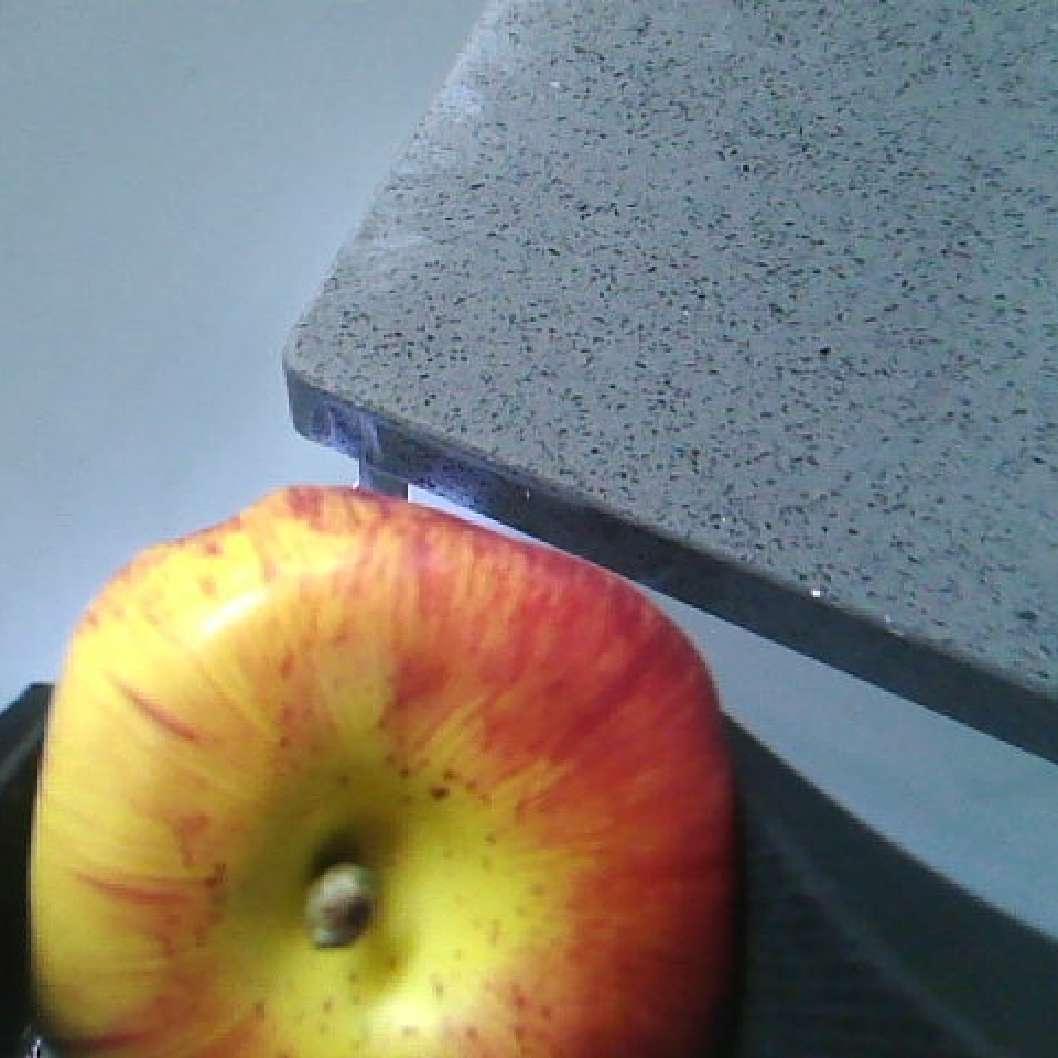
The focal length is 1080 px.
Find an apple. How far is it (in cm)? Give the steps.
Location: (384, 772)
Edge pixels: (42, 772), (728, 772)
Apparent span = 728 - 42 = 686 px
Real span ~ 5.8 cm
Depth = focal length * real span / apparent span = 1080 * 5.8 / 686 = 9.1 cm
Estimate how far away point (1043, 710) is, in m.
0.28
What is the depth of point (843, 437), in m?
0.31
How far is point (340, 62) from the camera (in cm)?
152.5
